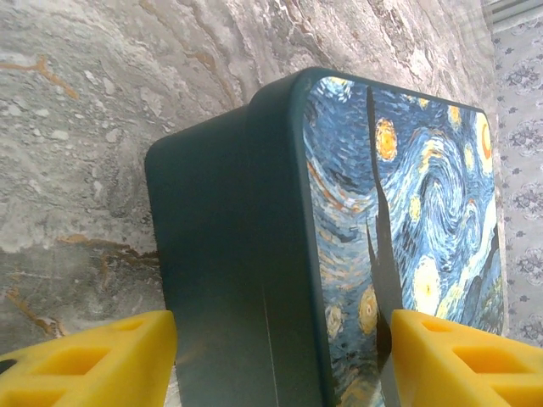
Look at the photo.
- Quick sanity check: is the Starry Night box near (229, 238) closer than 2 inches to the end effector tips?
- yep
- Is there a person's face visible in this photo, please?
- No, there is no person's face visible.
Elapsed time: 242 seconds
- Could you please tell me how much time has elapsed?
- 242 seconds
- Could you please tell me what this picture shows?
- It shows a dark green box with a swirling, Starry Night-style painting on its lid, positioned between the yellow fingers of a gripper on a marbled surface.
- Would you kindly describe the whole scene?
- A dark green box with rounded corners sits on a grey and brown marble-patterned surface, and its lid carries a Starry Night-style painting in blue and yellow. Two yellow gripper fingers with cut-out openings reach in from the bottom of the view. A pale grey floral pattern is visible along the right side.
